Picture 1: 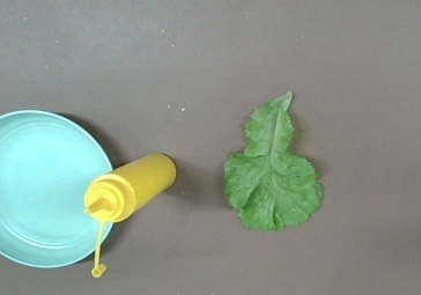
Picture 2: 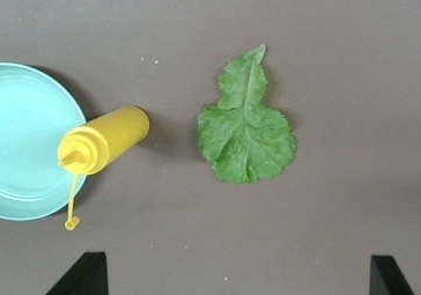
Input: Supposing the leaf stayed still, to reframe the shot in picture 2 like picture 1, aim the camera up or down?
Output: Up
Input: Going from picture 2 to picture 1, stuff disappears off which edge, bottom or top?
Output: Bottom
